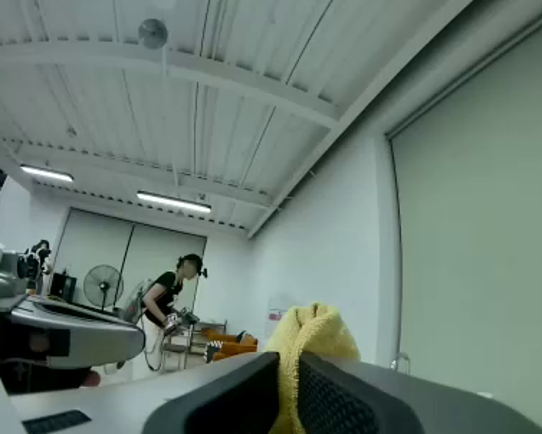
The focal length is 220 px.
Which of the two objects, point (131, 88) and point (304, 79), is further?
point (131, 88)

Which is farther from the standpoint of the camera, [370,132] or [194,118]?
[194,118]

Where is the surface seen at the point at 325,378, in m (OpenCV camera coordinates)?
(0.021, 0.064, 0.071)

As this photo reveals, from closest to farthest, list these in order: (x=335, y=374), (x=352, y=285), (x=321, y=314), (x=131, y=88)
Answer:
(x=335, y=374)
(x=321, y=314)
(x=352, y=285)
(x=131, y=88)

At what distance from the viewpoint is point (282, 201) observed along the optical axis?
3.443m

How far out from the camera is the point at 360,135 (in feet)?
5.555

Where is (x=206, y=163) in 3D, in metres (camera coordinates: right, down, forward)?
(-0.874, -0.741, 2.940)

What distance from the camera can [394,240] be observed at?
122.3cm

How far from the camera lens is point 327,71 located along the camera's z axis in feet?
4.960

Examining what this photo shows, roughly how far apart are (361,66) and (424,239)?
1.280 metres

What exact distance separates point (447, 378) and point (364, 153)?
60.36 inches

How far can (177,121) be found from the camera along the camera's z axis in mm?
2283

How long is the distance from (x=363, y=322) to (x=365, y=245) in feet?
1.592

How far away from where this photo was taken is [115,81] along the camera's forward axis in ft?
5.869

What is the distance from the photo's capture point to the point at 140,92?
1940 millimetres

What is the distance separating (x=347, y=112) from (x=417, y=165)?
2.291ft

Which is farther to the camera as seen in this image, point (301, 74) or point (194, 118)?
point (194, 118)

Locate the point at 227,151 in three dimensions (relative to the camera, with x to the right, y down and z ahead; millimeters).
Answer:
(-525, -803, 2656)

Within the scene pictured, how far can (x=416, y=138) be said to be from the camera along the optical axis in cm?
128.0

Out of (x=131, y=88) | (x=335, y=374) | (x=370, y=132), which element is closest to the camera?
(x=335, y=374)

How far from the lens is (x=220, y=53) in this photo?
5.046 feet

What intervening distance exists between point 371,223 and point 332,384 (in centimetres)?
138.5

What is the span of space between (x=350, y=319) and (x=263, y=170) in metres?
2.155
